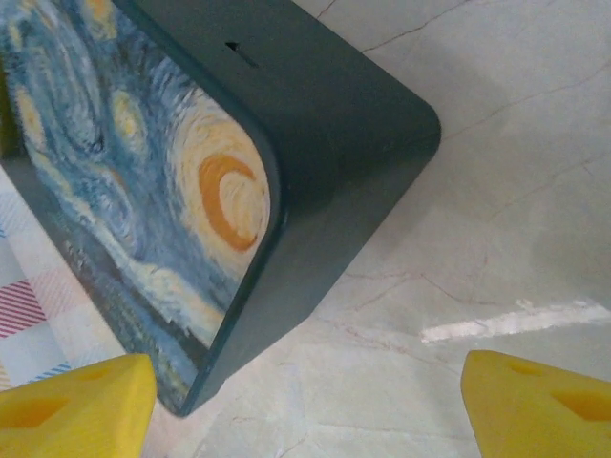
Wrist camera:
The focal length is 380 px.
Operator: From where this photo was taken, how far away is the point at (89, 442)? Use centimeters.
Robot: 6.8 cm.
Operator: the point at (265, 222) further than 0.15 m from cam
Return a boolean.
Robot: False
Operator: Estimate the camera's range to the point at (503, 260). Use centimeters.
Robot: 11.7 cm.
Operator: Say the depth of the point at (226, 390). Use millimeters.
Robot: 273 mm.
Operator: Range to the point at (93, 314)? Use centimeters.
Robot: 44.1 cm.
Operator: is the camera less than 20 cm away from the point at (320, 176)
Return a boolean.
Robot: True
